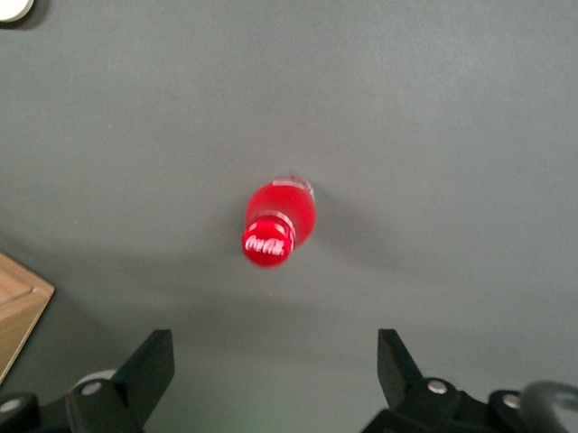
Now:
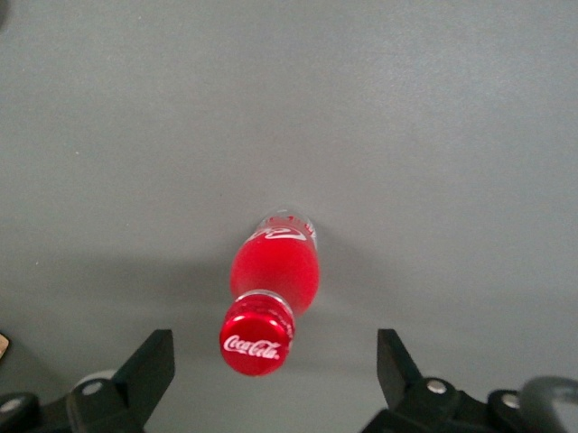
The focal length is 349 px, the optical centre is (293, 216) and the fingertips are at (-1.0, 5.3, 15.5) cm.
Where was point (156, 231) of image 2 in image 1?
[178, 193]
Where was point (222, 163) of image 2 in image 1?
[234, 134]
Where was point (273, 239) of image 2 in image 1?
[278, 186]
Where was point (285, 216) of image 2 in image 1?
[288, 175]
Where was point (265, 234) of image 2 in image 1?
[272, 183]
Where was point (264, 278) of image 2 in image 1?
[273, 205]
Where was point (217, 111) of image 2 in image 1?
[229, 89]
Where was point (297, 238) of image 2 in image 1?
[298, 187]
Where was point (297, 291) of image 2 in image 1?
[298, 219]
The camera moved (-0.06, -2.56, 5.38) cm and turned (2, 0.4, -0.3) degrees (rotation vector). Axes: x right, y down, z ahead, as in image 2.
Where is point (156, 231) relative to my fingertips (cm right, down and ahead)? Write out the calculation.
Same point in image 1: (178, 193)
Lens distortion: small
Without the rotation = (178, 193) rotated by (-2, -0.4, 0.3) degrees = (176, 205)
Parallax in y = 205 - 231 = -26 px
Pixels from centre = 205 - 216 = -11 px
Depth = (focal length · move down - pixels from centre · move ahead) / parallax = (349 · (-2.56) - (-11) · 5.38) / (-26) = (-893.44 - (-59.18)) / (-26) = -834.26 / (-26) = 32.1 cm
Right of the camera = (x - centre x) · depth / focal length = (156 - 293) · 32.1 / 349 = -12.6 cm
Down from the camera = (y - centre y) · depth / focal length = (231 - 216) · 32.1 / 349 = 1.4 cm
From the fingertips = (right, down, depth) - fingertips = (-12.6, 1.4, 32.1) - (-1.0, 5.3, 15.5) = (-11.6, -3.9, 16.6) cm
Between the fingers? no
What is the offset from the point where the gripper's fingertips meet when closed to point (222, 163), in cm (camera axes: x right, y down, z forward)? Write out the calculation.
Same point in image 1: (234, 134)
Lens distortion: small
Without the rotation = (234, 134) rotated by (-2, -0.4, 0.3) degrees = (232, 146)
Parallax in y = 146 - 163 = -17 px
Pixels from centre = 146 - 216 = -70 px
Depth = (focal length · move down - pixels from centre · move ahead) / parallax = (349 · (-2.56) - (-70) · 5.38) / (-17) = (-893.44 - (-376.6)) / (-17) = -516.84 / (-17) = 30.4 cm
Right of the camera = (x - centre x) · depth / focal length = (222 - 293) · 30.4 / 349 = -6.2 cm
Down from the camera = (y - centre y) · depth / focal length = (163 - 216) · 30.4 / 349 = -4.6 cm
From the fingertips = (right, down, depth) - fingertips = (-6.2, -4.6, 30.4) - (-1.0, 5.3, 15.5) = (-5.2, -9.9, 14.9) cm
Between the fingers? no
